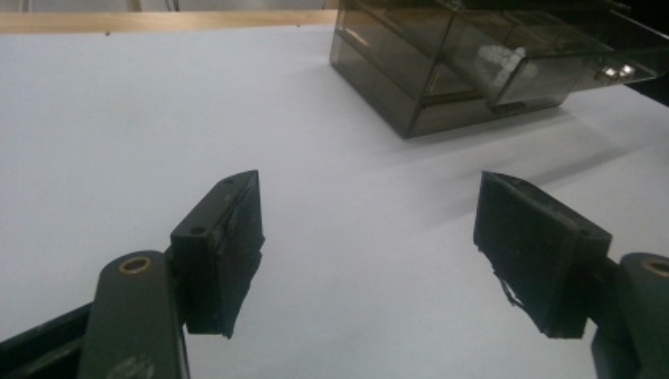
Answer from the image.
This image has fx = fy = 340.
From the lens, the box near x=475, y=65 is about 21.6 centimetres away.
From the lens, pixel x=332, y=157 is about 25.4 centimetres away.
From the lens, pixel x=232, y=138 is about 24.9 centimetres away.
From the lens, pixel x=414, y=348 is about 16.3 centimetres away.
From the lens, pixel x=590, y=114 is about 39.5 centimetres away.
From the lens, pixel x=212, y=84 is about 29.5 centimetres away.
